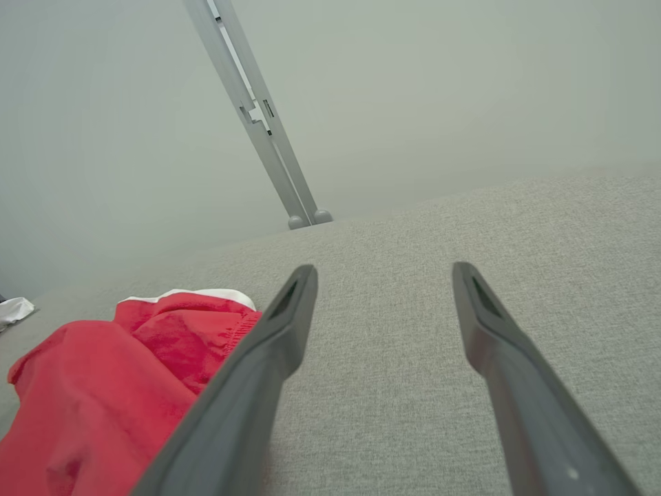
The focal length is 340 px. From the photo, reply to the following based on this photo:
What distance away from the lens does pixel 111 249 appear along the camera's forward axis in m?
0.98

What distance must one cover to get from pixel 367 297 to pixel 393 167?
0.50 metres

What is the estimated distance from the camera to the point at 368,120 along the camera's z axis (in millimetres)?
692

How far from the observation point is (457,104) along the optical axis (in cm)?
64.4

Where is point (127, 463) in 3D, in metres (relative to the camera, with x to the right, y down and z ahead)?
(-0.113, 0.120, 0.199)

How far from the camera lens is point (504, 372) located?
68mm

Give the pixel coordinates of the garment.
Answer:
(104,386)

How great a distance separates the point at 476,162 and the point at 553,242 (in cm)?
47.2

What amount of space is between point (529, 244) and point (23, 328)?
2.246 feet

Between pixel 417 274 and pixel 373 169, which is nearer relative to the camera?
pixel 417 274

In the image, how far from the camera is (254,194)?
83.3cm

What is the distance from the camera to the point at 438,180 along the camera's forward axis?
74.0 cm

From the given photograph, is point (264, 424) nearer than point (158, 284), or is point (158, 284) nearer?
point (264, 424)

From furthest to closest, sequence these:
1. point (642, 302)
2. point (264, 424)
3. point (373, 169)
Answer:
point (373, 169), point (642, 302), point (264, 424)

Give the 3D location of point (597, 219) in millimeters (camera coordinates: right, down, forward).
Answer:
(251, -27, 290)

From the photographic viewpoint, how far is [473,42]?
0.58 metres

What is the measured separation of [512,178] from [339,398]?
2.186 feet

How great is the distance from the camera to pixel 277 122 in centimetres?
73.0
